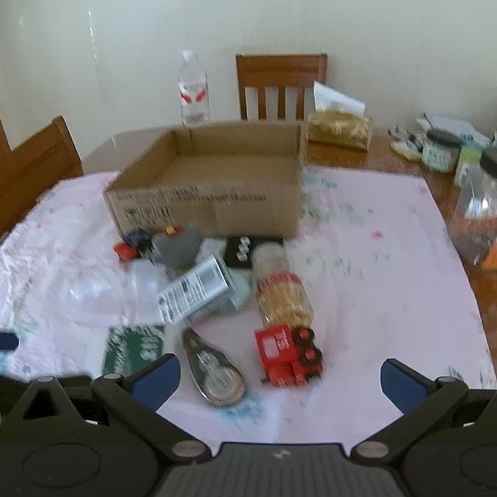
### Could a parallel gripper set to 20 mm close around the red toy truck?
no

### depth of the black lid at (444, 138)
No need to be exact.
482 mm

### The red toy truck — depth? No need to be exact.
246 mm

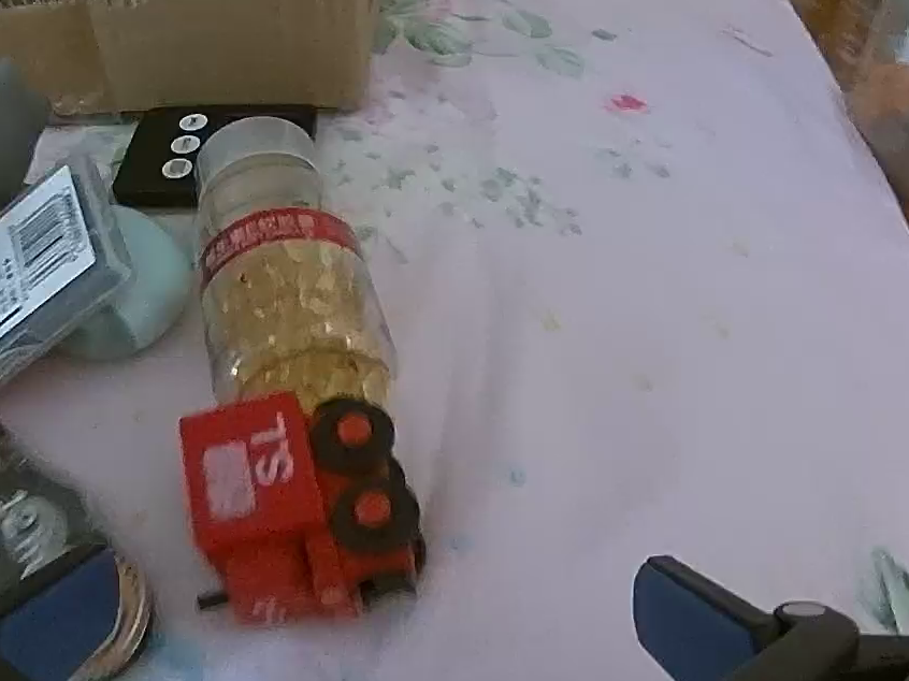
### Could a parallel gripper set to 20 mm close around the red toy train car?
no

### depth of the floral cloth at (672, 325)
No need to be exact.
233 mm

### The red toy train car — depth? No need to be exact.
169 mm

